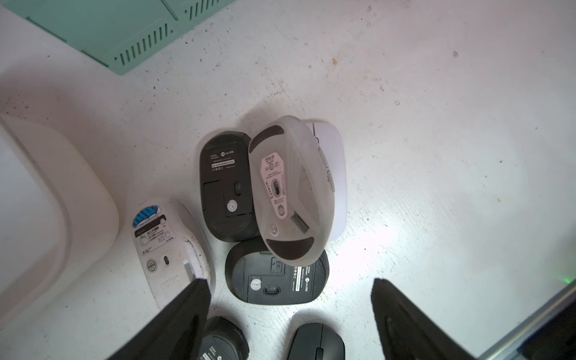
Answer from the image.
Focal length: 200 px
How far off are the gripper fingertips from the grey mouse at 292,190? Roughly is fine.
6cm

